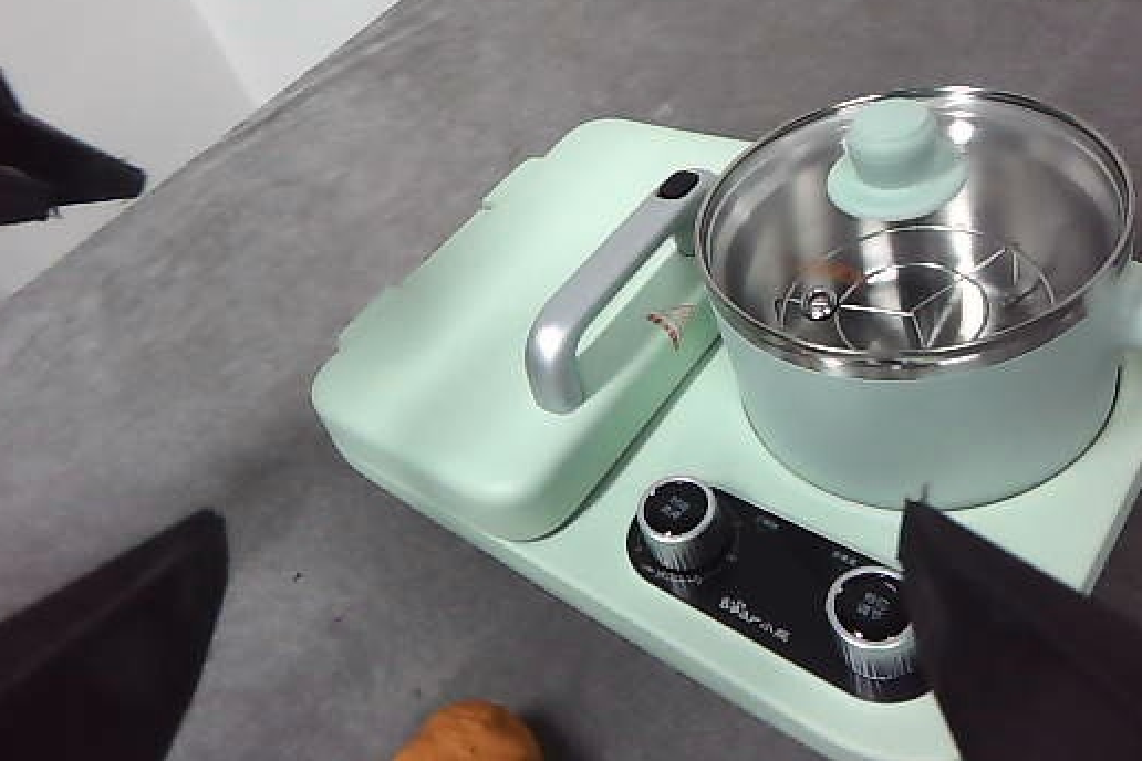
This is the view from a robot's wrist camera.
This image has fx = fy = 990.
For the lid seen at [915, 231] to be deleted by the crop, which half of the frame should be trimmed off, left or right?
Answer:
right
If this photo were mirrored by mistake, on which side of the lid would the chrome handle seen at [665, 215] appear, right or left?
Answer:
right
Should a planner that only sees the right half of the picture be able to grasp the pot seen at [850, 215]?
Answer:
yes
